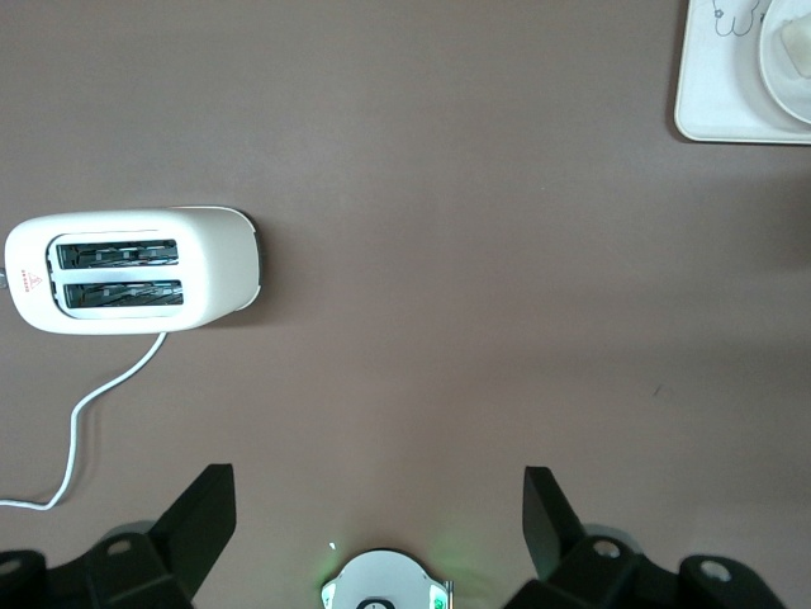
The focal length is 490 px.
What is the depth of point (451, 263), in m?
0.647
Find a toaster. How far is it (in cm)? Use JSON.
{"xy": [133, 272], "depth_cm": 51.9}
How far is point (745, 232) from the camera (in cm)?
62.5
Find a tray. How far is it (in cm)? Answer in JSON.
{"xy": [708, 90], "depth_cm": 59.0}
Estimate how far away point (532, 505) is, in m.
0.141
